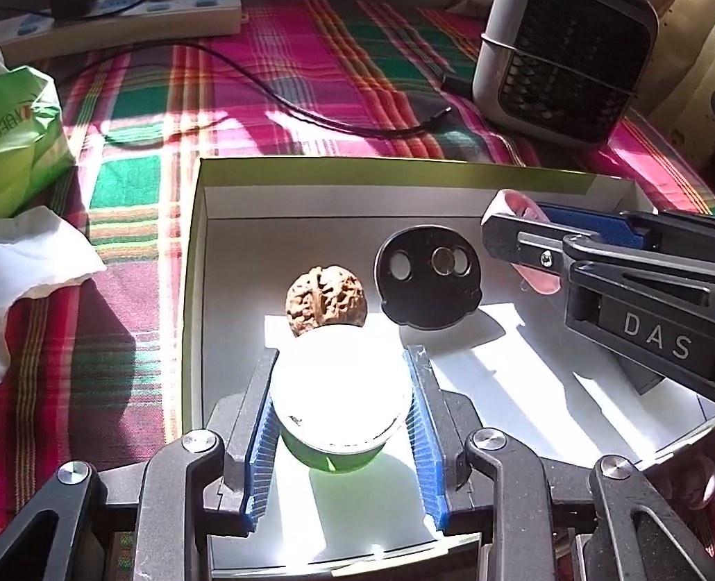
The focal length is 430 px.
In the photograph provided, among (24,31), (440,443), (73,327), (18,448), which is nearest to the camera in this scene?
(440,443)

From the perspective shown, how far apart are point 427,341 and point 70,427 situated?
13.8cm

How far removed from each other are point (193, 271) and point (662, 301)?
0.138 meters

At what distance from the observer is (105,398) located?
0.426 ft

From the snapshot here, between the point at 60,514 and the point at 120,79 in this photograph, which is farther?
the point at 120,79

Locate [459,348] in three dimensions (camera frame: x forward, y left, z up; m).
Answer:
(0.168, -0.041, -0.024)

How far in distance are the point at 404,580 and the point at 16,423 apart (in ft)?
0.476

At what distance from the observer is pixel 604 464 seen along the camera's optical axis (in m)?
0.070

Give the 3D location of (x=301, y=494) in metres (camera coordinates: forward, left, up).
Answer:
(0.125, 0.017, -0.066)

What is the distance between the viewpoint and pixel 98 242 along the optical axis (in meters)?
0.163

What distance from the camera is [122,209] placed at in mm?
176

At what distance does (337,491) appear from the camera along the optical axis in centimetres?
12.8

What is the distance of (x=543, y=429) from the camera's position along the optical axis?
0.153 meters

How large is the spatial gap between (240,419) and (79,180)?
0.560ft

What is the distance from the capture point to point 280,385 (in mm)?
99

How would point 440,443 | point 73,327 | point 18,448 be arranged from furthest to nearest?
point 73,327, point 18,448, point 440,443

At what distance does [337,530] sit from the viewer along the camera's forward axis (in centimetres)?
12.1

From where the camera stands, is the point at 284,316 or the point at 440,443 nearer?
the point at 440,443

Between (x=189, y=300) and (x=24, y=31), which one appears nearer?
(x=189, y=300)

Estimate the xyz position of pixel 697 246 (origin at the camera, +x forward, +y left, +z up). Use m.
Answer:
(0.132, -0.137, 0.014)

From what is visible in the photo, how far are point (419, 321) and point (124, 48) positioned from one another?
30.9cm

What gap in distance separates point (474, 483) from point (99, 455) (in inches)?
4.67

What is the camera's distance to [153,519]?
0.188ft
